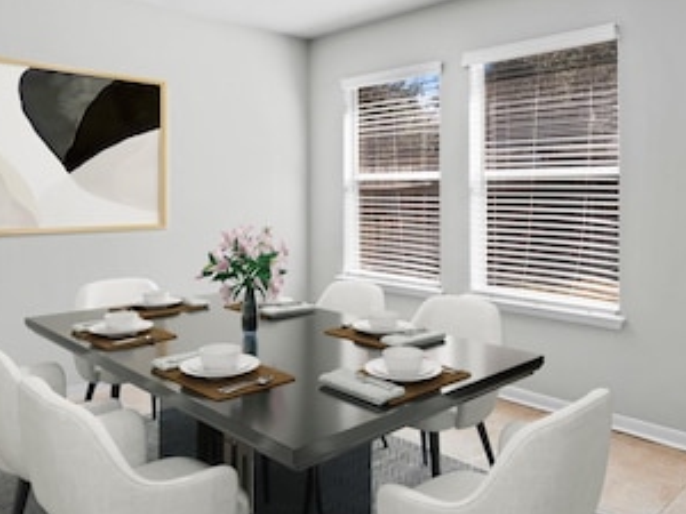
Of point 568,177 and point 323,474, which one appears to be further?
point 568,177

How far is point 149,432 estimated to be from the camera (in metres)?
3.46

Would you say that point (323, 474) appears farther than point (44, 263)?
No

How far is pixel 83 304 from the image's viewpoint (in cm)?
334

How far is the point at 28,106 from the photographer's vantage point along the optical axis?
3846 mm

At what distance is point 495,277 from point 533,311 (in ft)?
1.26

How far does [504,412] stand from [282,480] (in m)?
2.11

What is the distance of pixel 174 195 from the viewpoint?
4604 millimetres

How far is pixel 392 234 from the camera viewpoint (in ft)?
16.1

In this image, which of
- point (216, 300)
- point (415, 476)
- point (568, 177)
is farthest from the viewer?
point (216, 300)

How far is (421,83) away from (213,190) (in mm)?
1756

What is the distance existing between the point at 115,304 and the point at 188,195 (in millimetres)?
1600

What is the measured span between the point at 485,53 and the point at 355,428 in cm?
309

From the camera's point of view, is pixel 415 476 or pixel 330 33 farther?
pixel 330 33

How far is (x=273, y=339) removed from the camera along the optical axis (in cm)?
253

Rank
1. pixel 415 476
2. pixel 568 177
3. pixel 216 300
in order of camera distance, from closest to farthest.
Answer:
pixel 415 476
pixel 568 177
pixel 216 300

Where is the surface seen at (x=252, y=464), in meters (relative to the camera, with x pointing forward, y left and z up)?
(2.16, 0.29, -0.66)

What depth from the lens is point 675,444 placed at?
3.39 meters

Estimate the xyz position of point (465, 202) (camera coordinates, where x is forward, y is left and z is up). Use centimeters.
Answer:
(426, -82, 39)

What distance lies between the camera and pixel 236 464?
226 cm

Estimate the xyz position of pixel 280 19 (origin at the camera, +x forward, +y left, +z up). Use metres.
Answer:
(4.71, 0.48, 1.83)

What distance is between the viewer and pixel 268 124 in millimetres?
5124

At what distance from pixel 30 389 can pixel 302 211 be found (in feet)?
13.0
